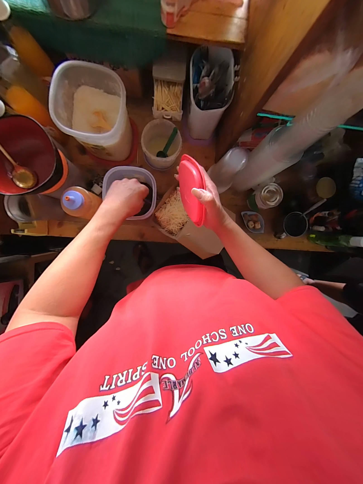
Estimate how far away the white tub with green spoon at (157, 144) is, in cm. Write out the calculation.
Edges: (161, 118), (161, 170)
True size across the line of sight ≈ 17.0 cm
Size in pixels = 170 - 118 = 52 px
Focal length ≈ 180 px
Depth = focal length * true size / size in pixels = 180 * 17.0 / 52 = 58.8 cm
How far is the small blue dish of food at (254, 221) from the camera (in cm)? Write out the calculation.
Edges: (243, 221), (264, 221)
True size across the line of sight ≈ 7.4 cm
Size in pixels = 264 - 243 = 21 px
Depth = focal length * true size / size in pixels = 180 * 7.4 / 21 = 63.4 cm
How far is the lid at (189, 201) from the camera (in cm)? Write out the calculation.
Edges: (187, 155), (198, 226)
True size across the line of sight ≈ 15.2 cm
Size in pixels = sqrt((198 - 187)^2 + (226 - 155)^2) = 72 px
Depth = focal length * true size / size in pixels = 180 * 15.2 / 72 = 38.0 cm
